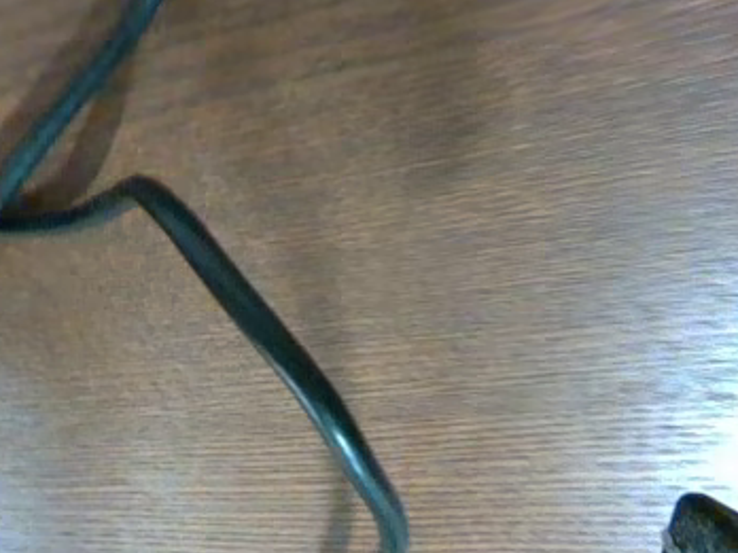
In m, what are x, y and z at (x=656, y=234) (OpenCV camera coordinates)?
(0.058, -0.009, 0.142)

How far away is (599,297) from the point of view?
0.149 meters

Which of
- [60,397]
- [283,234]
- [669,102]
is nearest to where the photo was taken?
[669,102]

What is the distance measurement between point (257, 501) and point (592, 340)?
3.98 inches

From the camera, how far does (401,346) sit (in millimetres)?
163

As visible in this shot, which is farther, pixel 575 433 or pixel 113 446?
pixel 113 446

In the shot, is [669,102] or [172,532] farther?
[172,532]

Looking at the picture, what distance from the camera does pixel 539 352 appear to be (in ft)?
0.515

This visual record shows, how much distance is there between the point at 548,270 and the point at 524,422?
3.9cm

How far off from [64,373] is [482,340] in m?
0.115

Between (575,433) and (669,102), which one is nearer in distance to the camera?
(669,102)

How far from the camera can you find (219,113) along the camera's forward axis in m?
0.150

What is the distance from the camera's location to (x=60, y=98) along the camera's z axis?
154 mm

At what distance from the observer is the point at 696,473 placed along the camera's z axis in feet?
0.527

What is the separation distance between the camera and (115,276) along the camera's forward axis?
0.171 meters

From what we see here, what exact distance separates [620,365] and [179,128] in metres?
0.111

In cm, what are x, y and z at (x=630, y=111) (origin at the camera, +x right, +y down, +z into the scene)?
(5.0, -3.2, 13.4)

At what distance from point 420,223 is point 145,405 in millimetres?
93

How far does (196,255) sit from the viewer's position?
16.3 cm

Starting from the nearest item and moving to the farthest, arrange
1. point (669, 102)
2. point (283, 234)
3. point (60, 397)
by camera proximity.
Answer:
point (669, 102) → point (283, 234) → point (60, 397)

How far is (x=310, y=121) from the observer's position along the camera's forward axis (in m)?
0.147

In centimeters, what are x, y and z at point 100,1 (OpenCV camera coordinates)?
(-5.8, -5.9, 14.5)

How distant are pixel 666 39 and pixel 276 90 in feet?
0.249
